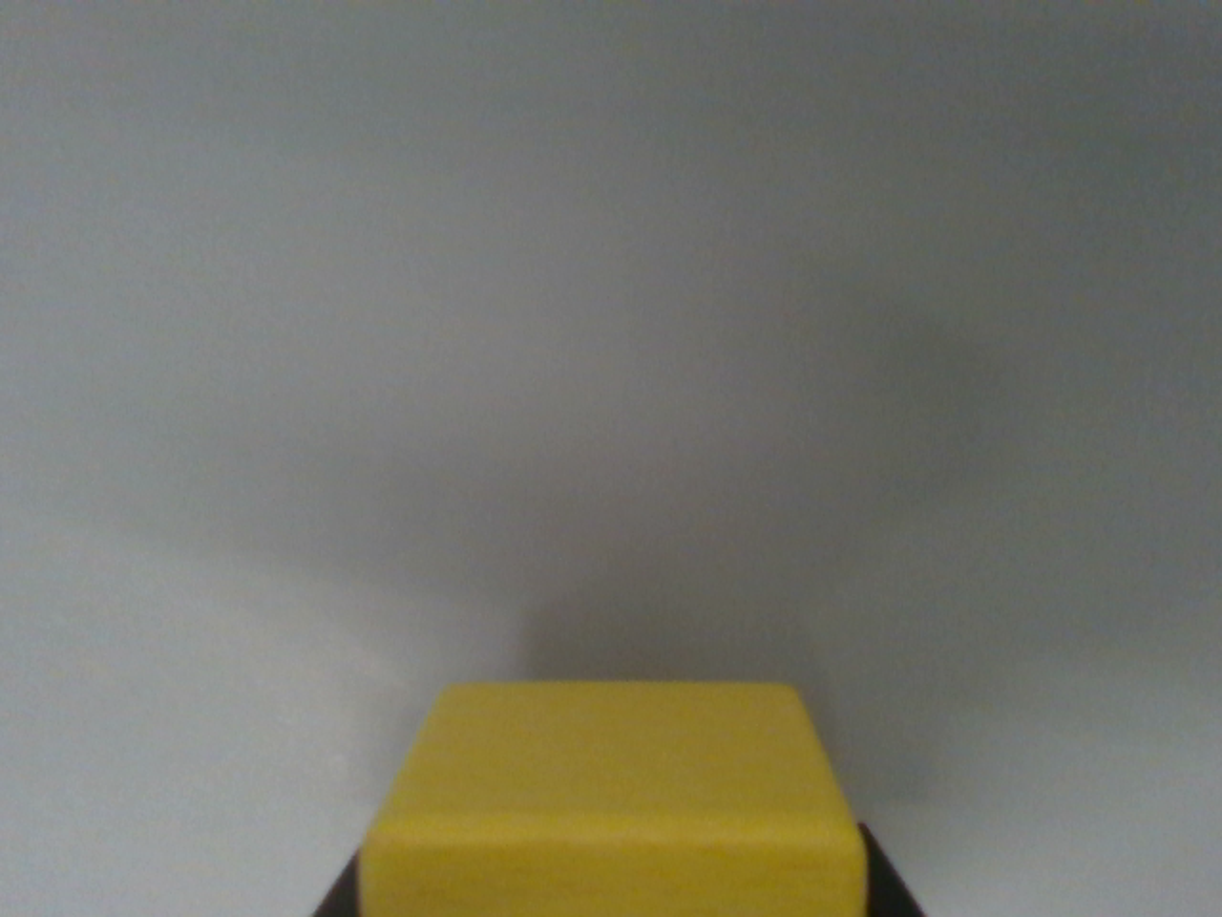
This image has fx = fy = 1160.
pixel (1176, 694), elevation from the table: 0.0 cm
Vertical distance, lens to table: 15.0 cm
